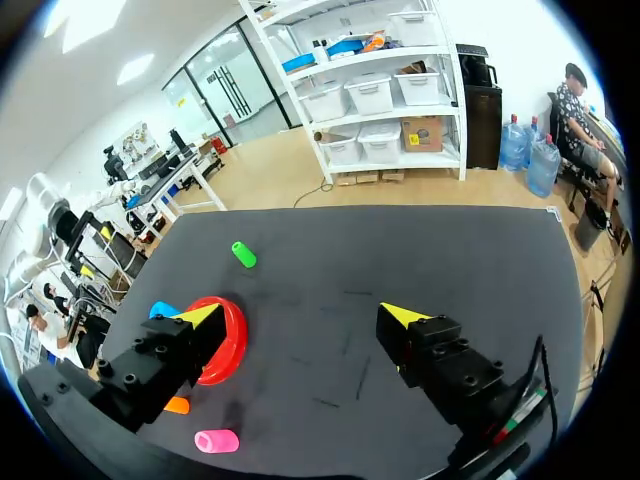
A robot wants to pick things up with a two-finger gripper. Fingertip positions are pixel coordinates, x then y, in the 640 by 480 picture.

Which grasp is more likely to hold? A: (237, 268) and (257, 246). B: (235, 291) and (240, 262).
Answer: A

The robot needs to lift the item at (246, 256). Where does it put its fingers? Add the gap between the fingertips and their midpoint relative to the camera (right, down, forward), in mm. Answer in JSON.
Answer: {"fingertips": [[237, 264], [254, 247]], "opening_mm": 47, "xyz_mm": [-122, 44, 401]}

